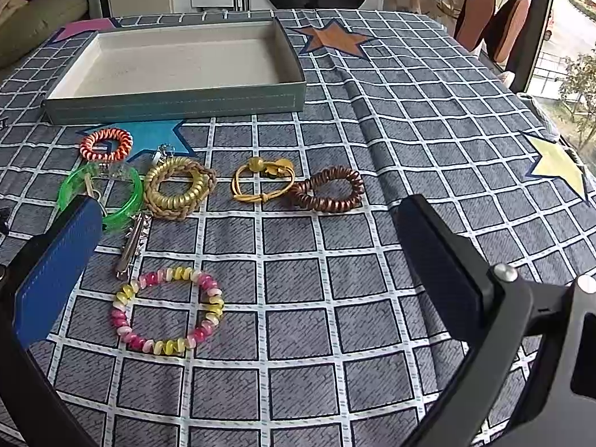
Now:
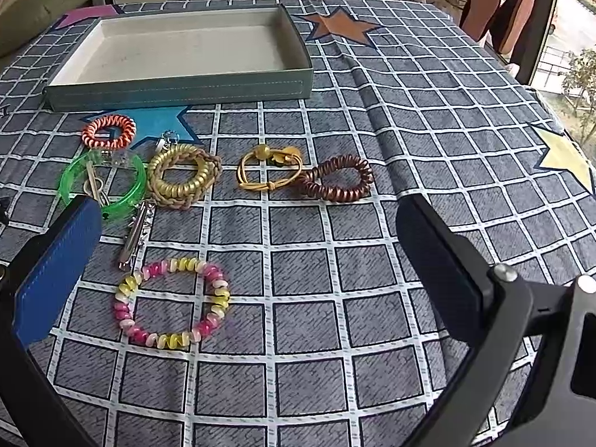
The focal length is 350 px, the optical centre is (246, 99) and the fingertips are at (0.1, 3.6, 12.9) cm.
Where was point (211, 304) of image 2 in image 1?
[206, 311]
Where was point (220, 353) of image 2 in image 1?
[214, 359]
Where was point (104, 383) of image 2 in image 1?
[102, 388]
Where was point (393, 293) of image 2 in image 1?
[383, 301]
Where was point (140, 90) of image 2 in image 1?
[137, 104]
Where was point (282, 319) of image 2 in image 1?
[274, 326]
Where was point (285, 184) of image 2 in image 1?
[278, 195]
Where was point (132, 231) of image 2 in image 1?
[129, 241]
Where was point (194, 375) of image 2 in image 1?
[190, 380]
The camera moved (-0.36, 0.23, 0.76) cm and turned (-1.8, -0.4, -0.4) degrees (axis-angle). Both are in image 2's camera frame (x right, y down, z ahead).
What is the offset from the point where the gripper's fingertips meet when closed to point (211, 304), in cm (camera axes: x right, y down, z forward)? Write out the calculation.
Match in image 1: (206, 311)
Lens distortion: too large to triangulate
Estimated depth: about 18.7 cm
Right of the camera: about -2.1 cm
Down from the camera: about 12.5 cm
Offset = (right, down, depth) - fingertips = (-2.1, 12.5, 18.7) - (0.1, 3.6, 12.9) = (-2.2, 8.9, 5.8) cm
Between the fingers? no
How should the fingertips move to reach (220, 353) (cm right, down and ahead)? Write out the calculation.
Match in image 1: (214, 359)
Lens distortion: too large to triangulate
Estimated depth: about 15.9 cm
Right of the camera: about -1.5 cm
Down from the camera: about 14.3 cm
Offset = (right, down, depth) - fingertips = (-1.5, 14.3, 15.9) - (0.1, 3.6, 12.9) = (-1.6, 10.7, 3.0) cm
Between the fingers? no
